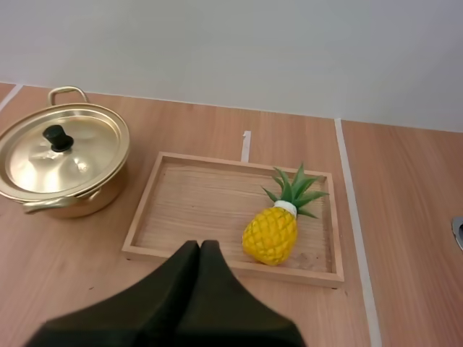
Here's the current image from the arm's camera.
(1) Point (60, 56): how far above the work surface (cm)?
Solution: 7.2 centimetres
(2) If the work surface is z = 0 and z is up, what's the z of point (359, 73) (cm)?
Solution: 9.6 centimetres
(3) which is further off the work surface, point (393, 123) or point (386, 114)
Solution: point (386, 114)
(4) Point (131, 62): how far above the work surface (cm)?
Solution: 7.4 centimetres
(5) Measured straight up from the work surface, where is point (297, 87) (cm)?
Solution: 5.8 centimetres
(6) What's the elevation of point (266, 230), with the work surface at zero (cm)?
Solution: 6.4 centimetres
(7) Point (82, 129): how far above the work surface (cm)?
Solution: 7.3 centimetres
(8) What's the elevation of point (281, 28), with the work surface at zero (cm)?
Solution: 15.5 centimetres
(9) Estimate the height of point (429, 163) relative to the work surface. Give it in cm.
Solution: 0.0 centimetres
